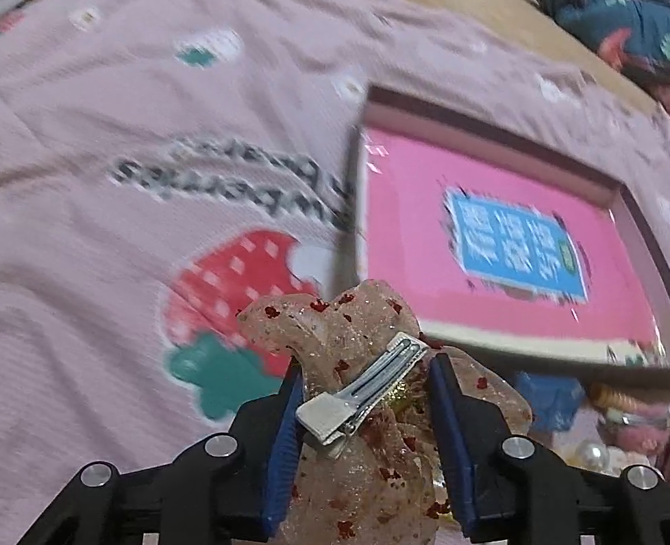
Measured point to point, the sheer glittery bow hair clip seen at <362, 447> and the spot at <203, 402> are 10.6 cm apart.
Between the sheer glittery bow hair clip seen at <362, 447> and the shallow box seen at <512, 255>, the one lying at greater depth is the shallow box.
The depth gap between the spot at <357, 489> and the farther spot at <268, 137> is 19.3 cm.
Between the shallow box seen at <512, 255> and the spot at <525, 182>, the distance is 11.3 cm.
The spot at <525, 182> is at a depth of 36.9 cm.
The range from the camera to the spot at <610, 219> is 38.7 cm.
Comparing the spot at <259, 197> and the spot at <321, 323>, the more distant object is the spot at <259, 197>.
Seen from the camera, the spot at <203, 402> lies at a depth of 18.0 cm.
